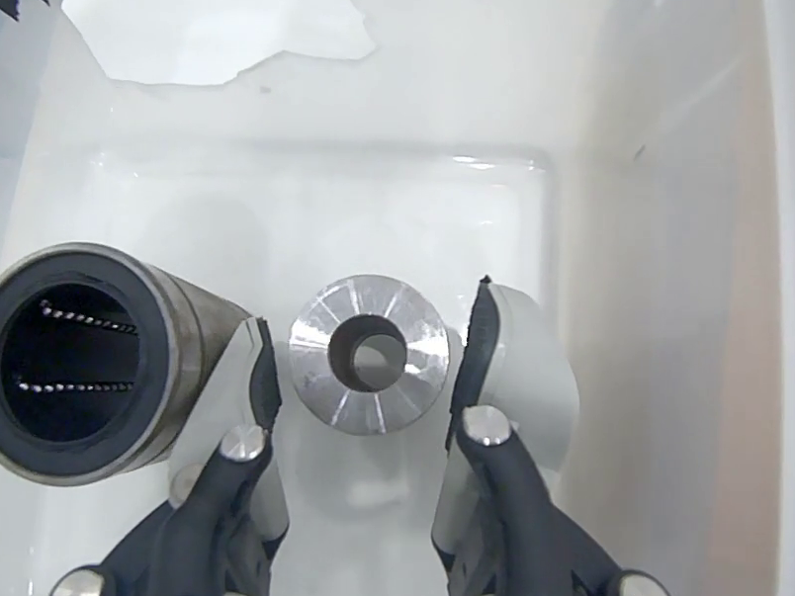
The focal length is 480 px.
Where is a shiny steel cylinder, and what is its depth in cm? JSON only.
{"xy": [92, 353], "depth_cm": 11.9}
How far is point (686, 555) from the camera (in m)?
0.083
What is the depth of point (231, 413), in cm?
9.8
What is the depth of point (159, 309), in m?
0.099
